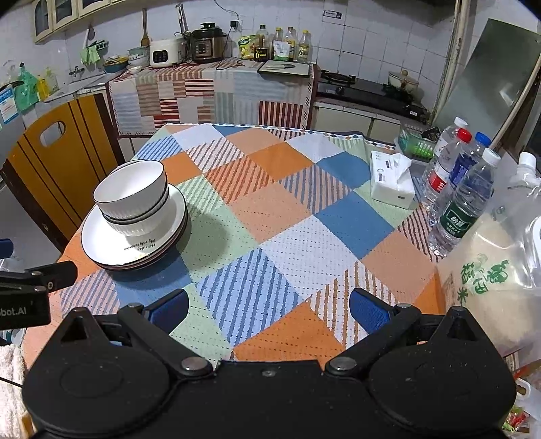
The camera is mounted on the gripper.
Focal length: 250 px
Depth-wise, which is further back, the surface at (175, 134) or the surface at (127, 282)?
the surface at (175, 134)

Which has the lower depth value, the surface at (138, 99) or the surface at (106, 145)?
the surface at (106, 145)

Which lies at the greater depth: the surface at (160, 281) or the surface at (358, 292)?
the surface at (160, 281)

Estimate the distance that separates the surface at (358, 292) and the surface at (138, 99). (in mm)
about 1735 mm

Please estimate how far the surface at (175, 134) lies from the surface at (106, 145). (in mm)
about 248 mm

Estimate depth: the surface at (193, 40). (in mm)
about 1204 mm

